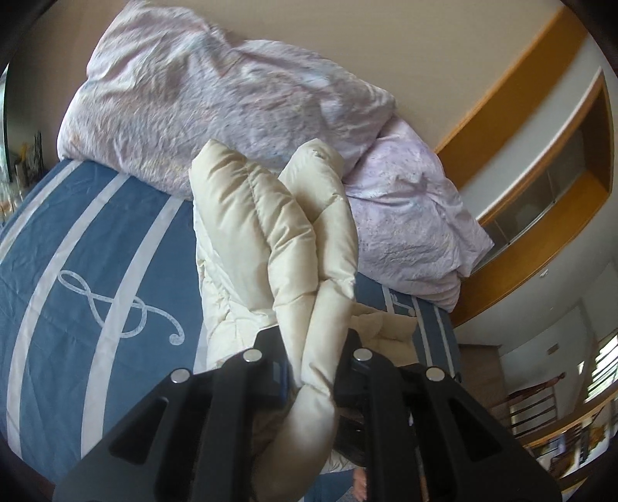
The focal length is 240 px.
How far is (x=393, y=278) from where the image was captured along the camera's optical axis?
0.582 metres

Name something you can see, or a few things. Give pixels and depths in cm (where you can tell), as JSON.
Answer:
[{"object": "blue striped bedsheet", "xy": [97, 278]}, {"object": "crumpled pale lilac duvet", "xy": [232, 104], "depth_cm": 32.8}]

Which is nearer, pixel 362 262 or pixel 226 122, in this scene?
pixel 226 122

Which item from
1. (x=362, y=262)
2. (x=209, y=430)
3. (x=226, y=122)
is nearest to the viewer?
(x=209, y=430)

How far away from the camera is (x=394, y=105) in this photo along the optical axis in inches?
15.98

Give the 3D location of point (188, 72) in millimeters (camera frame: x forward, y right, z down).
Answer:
(278, -199, -300)

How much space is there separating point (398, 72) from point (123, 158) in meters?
0.578

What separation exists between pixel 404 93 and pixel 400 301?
52.7cm

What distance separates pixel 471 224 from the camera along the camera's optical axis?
58.0 cm

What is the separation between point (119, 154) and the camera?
309 millimetres

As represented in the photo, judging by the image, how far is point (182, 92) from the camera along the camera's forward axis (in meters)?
0.300

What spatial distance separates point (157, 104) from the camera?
29.4 cm

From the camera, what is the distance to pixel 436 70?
0.357 metres

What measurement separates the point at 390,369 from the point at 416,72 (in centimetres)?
56.6

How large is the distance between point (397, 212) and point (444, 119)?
11.28 inches

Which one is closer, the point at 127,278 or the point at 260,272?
the point at 260,272

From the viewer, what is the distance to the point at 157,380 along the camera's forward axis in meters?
0.219

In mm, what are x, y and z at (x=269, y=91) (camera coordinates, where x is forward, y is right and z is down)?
(327, -63, -265)
